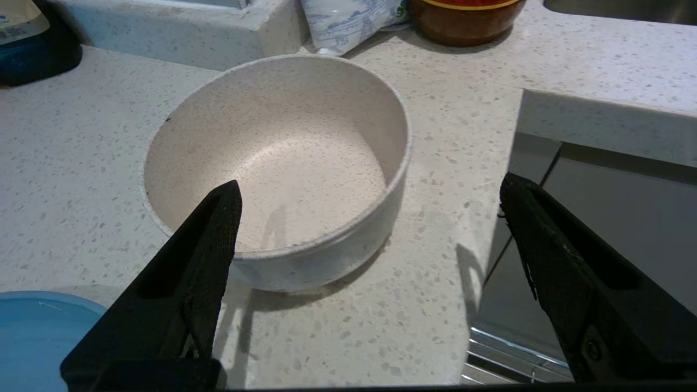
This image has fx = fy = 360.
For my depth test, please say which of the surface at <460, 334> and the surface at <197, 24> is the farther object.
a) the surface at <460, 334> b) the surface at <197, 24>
b
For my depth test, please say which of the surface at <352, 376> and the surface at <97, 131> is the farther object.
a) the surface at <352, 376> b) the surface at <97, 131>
b
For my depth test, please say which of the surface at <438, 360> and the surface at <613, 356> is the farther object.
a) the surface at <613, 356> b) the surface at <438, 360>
b
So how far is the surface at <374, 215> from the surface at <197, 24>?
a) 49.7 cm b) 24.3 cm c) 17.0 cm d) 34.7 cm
b
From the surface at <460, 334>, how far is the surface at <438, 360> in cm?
1.5 cm
